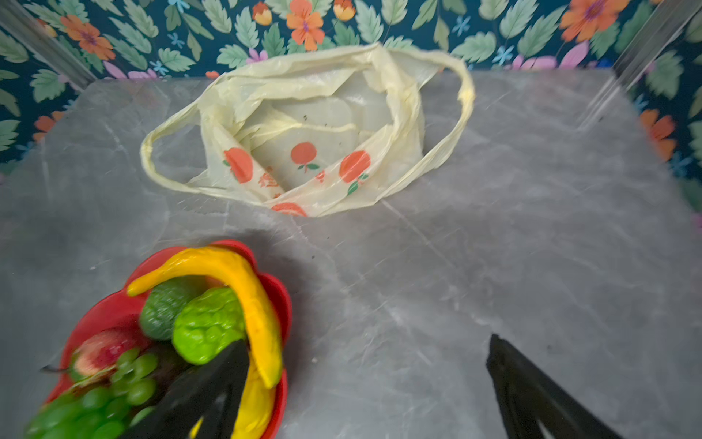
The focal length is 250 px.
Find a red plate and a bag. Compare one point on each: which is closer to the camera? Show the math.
Red plate: pixel (118, 310), depth: about 28.8 cm
Bag: pixel (310, 124), depth: about 44.3 cm
Compare the depths: 28.8 < 44.3
Closer to the camera: red plate
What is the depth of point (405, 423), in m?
0.242
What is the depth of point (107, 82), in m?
0.584
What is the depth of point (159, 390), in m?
0.231
